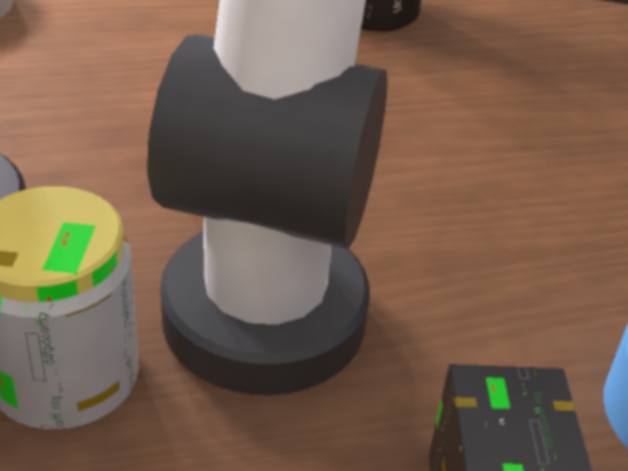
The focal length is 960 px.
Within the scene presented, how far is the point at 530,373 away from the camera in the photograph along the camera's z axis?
1.611 ft

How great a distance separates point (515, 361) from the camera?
0.603 metres

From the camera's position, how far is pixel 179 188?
0.500m

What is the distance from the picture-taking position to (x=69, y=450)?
0.532m

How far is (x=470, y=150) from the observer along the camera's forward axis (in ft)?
2.535

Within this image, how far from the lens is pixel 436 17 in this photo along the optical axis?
94.1cm
